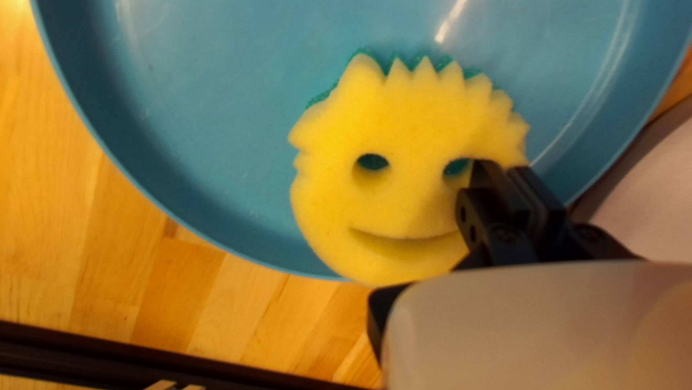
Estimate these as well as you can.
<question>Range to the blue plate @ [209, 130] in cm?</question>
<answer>About 18 cm</answer>
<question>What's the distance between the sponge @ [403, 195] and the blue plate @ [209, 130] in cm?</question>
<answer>About 9 cm</answer>
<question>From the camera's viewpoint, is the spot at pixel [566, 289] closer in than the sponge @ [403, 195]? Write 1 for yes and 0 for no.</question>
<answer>1</answer>
